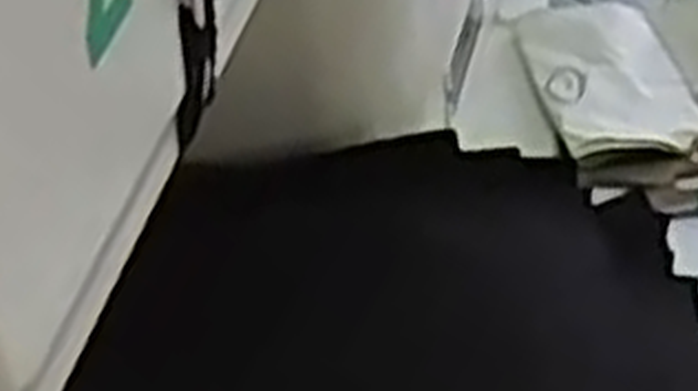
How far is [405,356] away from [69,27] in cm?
15.9

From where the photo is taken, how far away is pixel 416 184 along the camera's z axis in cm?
34.1

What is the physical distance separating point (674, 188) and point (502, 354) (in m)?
0.116

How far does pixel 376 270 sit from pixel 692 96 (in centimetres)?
15.8

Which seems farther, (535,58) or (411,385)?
(535,58)

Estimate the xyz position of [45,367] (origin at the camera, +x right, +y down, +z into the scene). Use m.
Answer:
(-0.034, 0.019, 0.176)

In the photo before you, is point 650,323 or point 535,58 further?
point 535,58

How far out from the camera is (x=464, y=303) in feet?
1.074

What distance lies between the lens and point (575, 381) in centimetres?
32.4

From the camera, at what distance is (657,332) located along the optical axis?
0.338m

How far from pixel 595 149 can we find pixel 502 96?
0.159 ft

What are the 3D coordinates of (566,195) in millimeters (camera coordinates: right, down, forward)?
(48, 0, 349)

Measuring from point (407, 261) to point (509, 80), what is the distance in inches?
5.98

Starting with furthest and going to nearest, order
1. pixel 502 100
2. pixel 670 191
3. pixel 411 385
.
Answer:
1. pixel 502 100
2. pixel 670 191
3. pixel 411 385

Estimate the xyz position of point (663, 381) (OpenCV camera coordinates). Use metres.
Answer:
(0.065, 0.038, 0.330)

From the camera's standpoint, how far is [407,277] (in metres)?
0.329

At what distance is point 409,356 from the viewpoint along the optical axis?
0.323m

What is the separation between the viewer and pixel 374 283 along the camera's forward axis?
1.076 feet

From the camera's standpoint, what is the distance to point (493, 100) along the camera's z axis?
18.44 inches

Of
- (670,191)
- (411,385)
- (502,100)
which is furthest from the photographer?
(502,100)

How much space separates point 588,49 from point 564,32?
0.048 ft

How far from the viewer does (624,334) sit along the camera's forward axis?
13.13 inches

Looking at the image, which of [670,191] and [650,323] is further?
[670,191]
